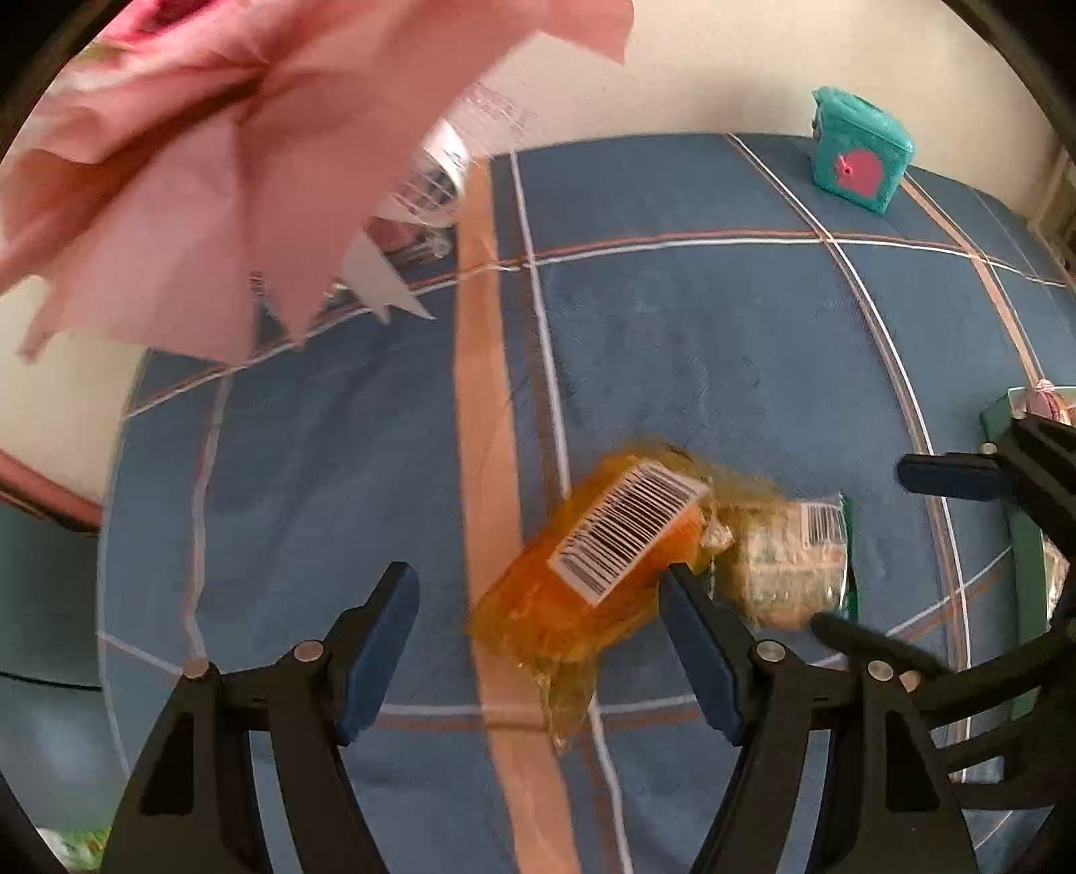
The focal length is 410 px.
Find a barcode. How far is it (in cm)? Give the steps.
Position in the image: (647, 499)
Edge pixels: (568, 584), (674, 473)
Apparent size = sqrt((674 - 568)^2 + (584 - 473)^2) = 153 px
Physical size ≈ 4.5 cm
Distance = focal length * physical size / apparent size = 410 * 4.5 / 153 = 12.1 cm
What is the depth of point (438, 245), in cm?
22.9
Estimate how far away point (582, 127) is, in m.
0.26
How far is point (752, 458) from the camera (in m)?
0.15
